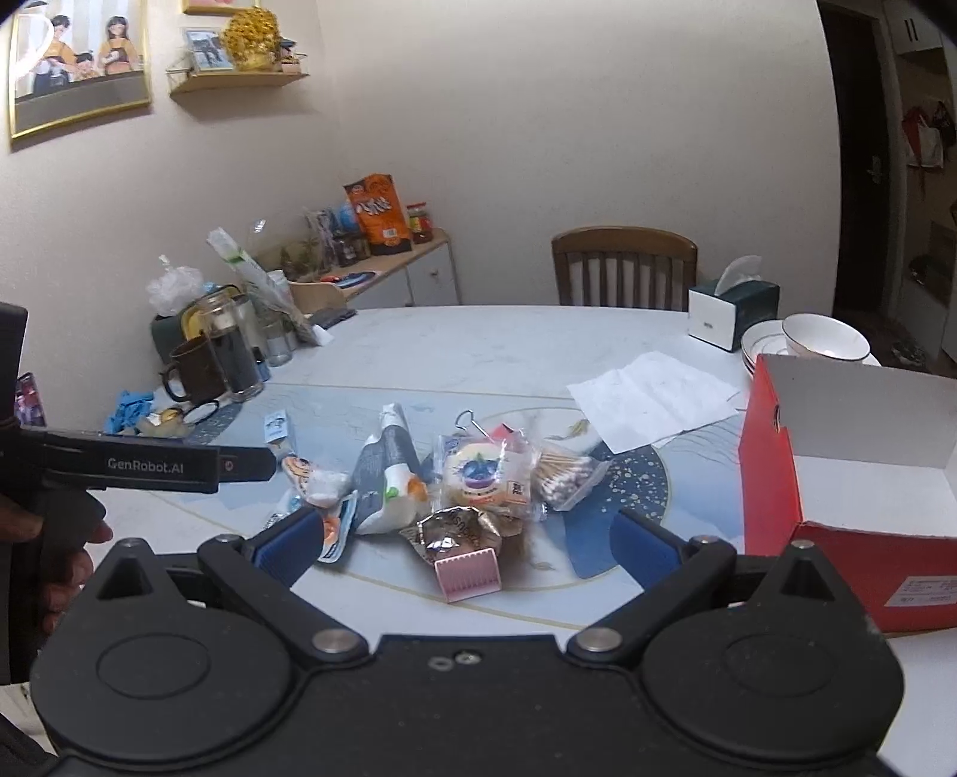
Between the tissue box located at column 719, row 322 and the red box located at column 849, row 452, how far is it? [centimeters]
approx. 28.2 cm
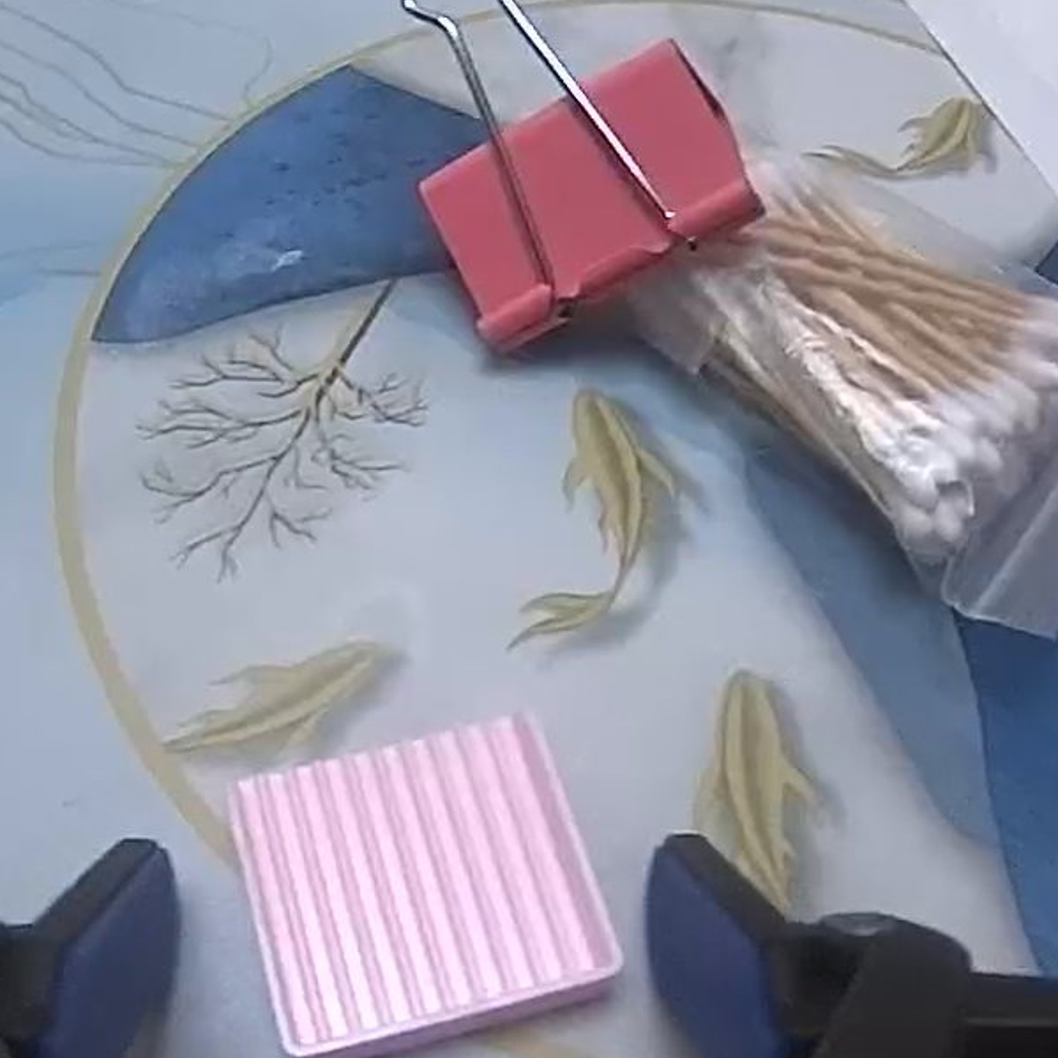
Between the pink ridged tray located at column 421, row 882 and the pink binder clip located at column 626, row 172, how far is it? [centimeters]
approx. 11.5 cm
